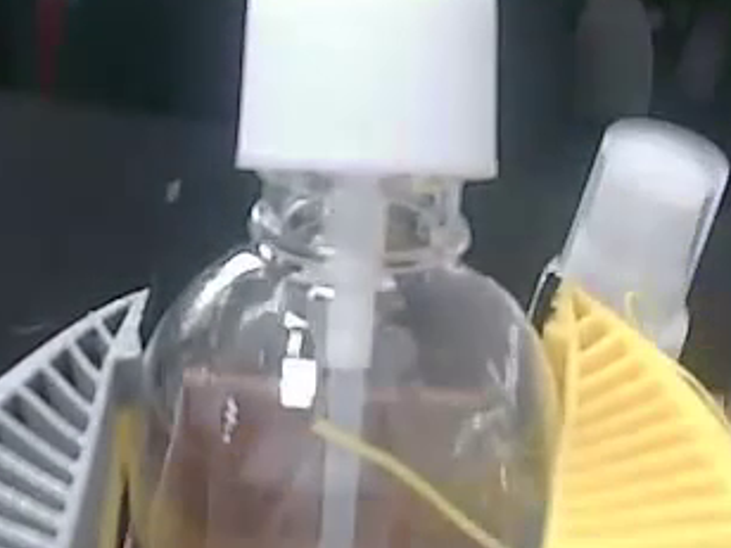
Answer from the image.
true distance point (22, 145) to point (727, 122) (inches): 58
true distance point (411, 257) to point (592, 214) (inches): 2
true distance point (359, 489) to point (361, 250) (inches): 1
